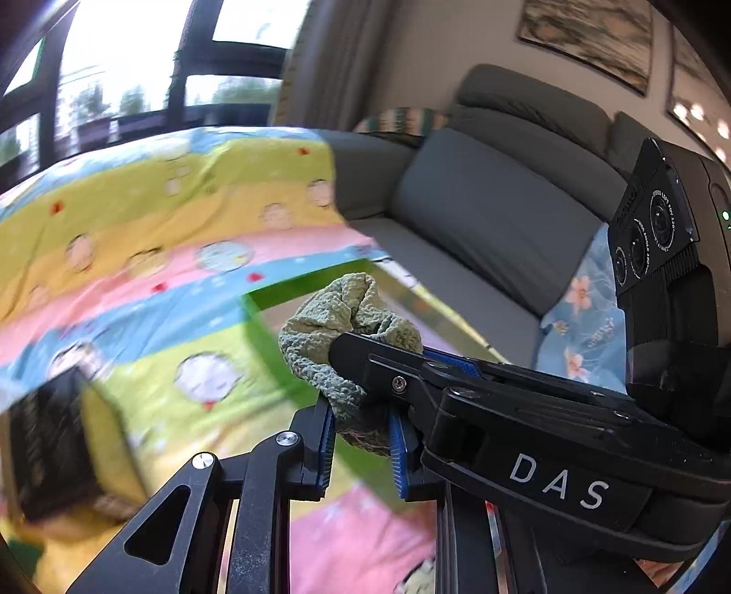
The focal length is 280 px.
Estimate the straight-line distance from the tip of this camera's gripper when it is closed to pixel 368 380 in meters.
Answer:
0.039

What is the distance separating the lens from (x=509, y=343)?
1.590 ft

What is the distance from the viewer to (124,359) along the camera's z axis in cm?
25.1

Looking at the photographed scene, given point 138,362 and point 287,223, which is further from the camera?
point 287,223

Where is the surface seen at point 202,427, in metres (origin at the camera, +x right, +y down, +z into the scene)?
(-0.161, 0.116, 0.232)

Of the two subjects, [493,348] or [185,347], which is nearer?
[185,347]

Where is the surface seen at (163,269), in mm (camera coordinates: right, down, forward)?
(-332, -72, 380)

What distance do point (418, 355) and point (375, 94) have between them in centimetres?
143.7

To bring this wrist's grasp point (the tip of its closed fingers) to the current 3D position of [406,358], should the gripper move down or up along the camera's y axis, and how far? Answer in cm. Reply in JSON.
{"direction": "up", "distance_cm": 1.9}

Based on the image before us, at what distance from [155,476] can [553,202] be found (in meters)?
0.915

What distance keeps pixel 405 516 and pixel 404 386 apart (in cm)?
21.1

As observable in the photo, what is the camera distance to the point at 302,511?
7.80 inches

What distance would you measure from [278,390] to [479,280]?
55.9 centimetres

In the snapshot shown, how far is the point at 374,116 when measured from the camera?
856 mm

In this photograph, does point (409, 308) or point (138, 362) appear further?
point (409, 308)

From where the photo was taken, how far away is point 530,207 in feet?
1.950

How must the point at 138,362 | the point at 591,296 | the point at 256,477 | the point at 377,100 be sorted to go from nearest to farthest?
the point at 256,477 → the point at 138,362 → the point at 591,296 → the point at 377,100

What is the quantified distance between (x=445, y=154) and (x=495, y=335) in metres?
0.553

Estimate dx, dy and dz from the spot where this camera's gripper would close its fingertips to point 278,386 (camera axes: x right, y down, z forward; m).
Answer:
(-0.093, 0.046, 0.161)

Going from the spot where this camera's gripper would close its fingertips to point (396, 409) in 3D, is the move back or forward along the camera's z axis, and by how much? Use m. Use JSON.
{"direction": "back", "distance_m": 0.037}

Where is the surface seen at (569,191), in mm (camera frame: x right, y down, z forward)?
(591, -346, 588)

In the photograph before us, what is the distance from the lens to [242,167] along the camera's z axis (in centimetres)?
48.1

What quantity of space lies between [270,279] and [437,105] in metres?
1.091

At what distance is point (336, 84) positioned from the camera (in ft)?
2.794

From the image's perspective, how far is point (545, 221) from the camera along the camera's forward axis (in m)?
0.573

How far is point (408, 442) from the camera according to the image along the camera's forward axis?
0.253 ft

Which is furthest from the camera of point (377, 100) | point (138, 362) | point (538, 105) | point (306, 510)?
point (377, 100)
